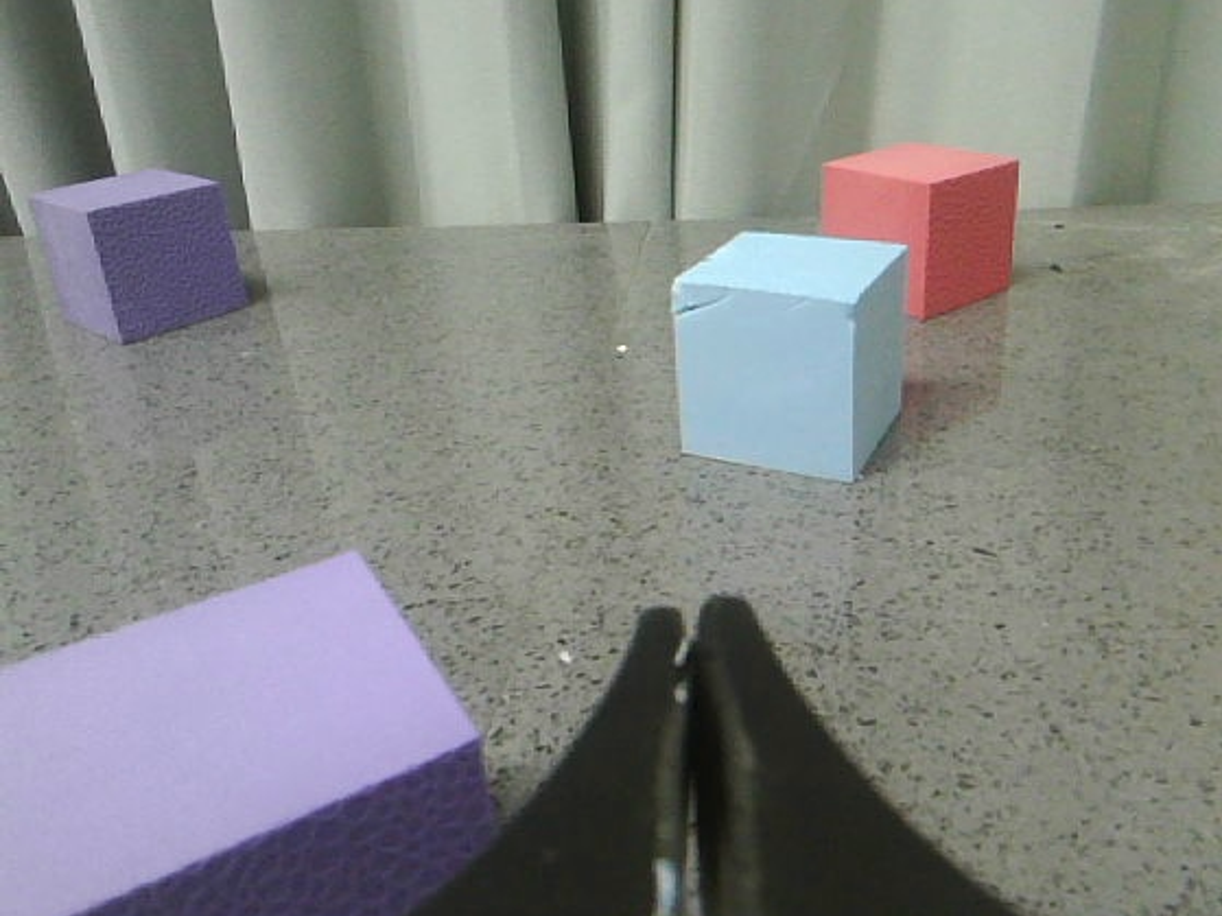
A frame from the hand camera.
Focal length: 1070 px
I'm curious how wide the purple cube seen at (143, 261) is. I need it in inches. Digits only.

3.1

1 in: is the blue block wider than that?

Yes.

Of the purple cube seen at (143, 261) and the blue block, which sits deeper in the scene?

purple cube

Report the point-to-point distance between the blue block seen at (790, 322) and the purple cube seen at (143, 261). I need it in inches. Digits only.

12.1

